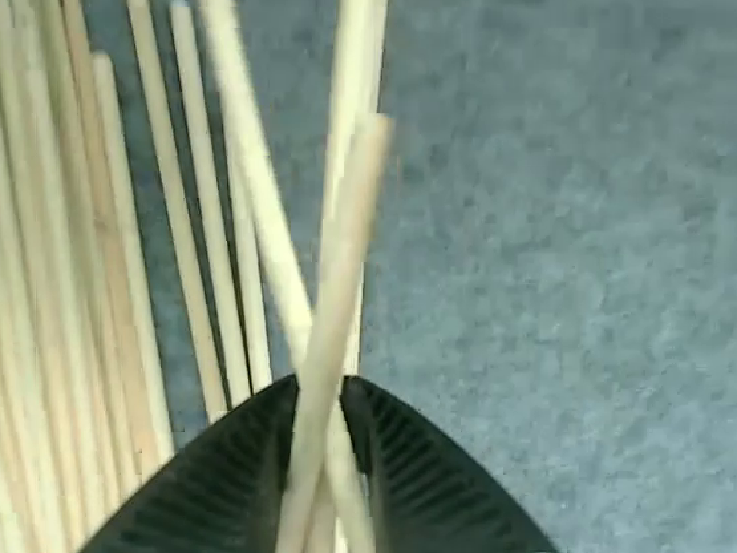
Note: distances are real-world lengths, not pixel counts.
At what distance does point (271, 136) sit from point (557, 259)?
0.098 m

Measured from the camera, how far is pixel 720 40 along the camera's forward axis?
0.194 m

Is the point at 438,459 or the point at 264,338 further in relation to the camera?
the point at 264,338

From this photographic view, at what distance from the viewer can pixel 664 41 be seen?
7.60 inches

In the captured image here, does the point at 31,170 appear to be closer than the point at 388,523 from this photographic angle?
No

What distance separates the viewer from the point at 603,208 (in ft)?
0.632

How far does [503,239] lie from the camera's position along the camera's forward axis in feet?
0.626

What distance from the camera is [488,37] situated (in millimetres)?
189

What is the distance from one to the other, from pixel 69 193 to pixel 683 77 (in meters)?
0.195

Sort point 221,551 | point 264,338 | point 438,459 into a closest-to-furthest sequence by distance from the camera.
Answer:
point 221,551 → point 438,459 → point 264,338

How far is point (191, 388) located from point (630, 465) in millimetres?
142

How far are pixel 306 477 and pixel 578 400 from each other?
108 millimetres

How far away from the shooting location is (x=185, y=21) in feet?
0.593

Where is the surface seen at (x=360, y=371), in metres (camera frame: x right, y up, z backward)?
(-0.003, -0.030, -0.188)

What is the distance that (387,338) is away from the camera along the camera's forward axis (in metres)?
0.188

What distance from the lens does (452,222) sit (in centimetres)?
19.0

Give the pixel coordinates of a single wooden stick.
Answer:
(339, 258)

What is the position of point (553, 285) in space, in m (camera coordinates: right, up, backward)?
(0.059, -0.003, -0.192)
